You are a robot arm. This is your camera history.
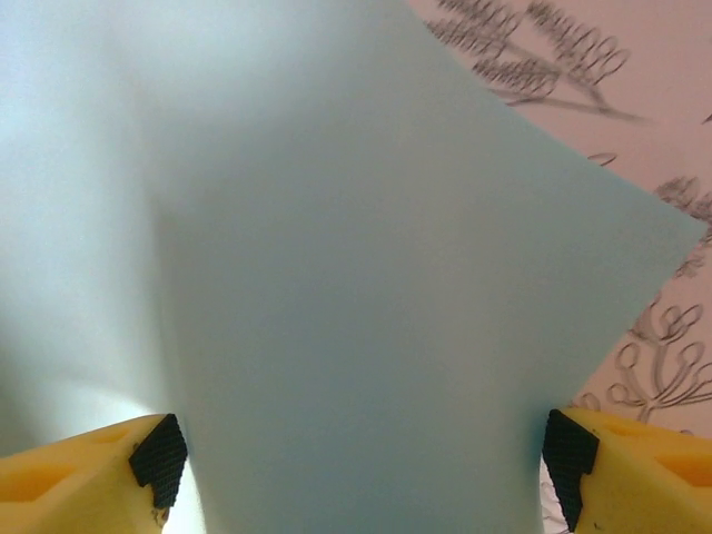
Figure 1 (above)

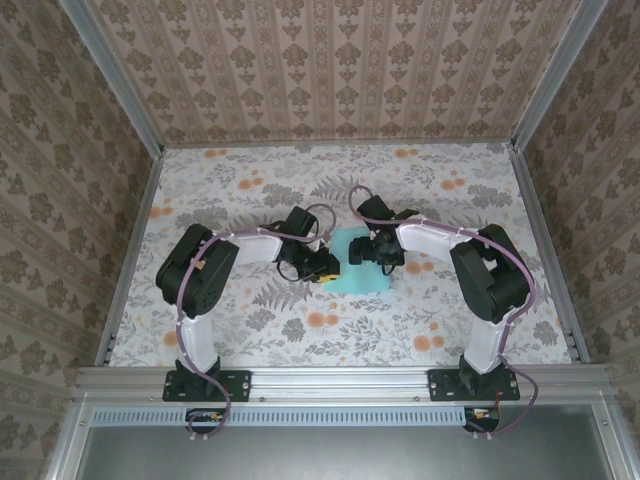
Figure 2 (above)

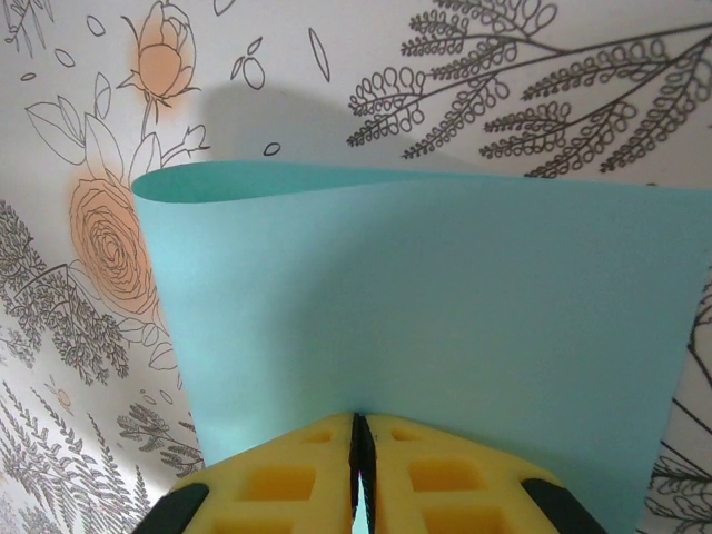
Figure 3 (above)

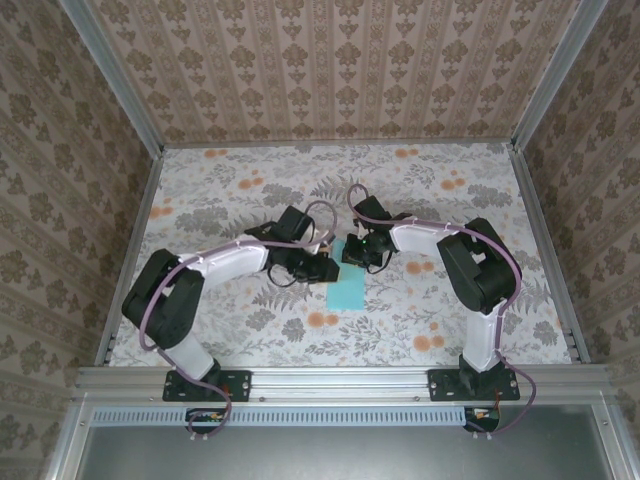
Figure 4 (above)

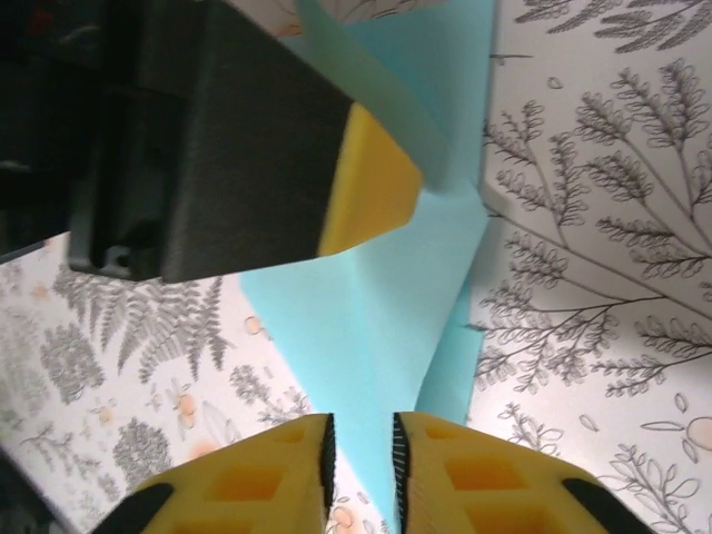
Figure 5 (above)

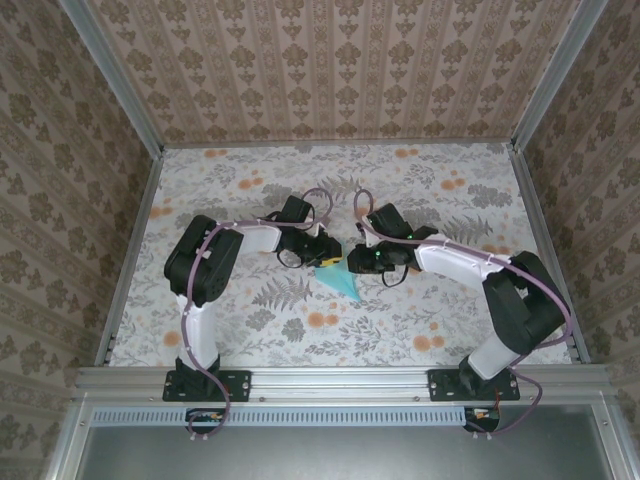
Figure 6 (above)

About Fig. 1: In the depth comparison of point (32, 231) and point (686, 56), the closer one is point (686, 56).
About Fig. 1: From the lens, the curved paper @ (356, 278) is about 93 mm away.
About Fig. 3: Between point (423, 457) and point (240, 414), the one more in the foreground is point (423, 457).
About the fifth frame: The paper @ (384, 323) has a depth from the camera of 156 mm.
